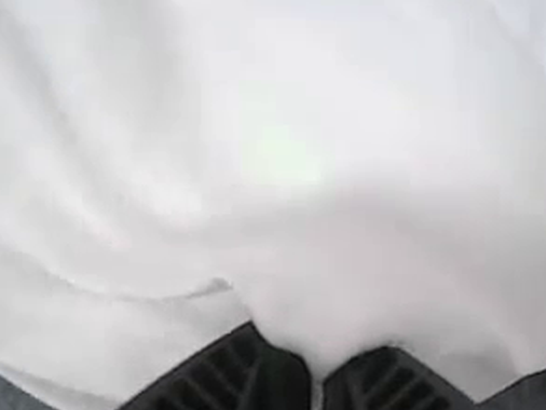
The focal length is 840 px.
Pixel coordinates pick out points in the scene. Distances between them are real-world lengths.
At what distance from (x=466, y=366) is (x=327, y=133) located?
0.139 ft

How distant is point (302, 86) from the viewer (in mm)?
119

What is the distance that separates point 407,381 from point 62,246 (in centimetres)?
5.5

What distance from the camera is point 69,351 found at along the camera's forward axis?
131 mm

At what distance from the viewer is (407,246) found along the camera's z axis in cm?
12.2

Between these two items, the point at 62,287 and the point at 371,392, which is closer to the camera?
the point at 371,392

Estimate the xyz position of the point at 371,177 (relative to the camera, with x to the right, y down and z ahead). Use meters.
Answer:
(0.014, -0.004, 0.119)

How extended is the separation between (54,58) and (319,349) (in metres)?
0.056

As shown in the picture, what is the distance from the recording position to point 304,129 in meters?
0.120

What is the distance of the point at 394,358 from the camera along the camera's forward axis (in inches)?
4.65

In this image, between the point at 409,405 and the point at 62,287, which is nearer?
the point at 409,405

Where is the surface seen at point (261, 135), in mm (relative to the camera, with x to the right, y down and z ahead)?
(-2, -10, 120)

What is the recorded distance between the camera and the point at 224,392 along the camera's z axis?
4.34 inches

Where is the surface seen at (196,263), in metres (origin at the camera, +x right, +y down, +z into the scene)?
(-0.011, 0.009, 0.126)

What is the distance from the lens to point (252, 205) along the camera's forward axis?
12.2cm

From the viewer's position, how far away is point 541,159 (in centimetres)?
11.8

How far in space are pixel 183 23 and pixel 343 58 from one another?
0.023 m

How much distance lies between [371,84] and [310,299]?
0.107 feet

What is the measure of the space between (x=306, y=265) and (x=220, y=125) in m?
0.024

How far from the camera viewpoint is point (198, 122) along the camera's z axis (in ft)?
0.399
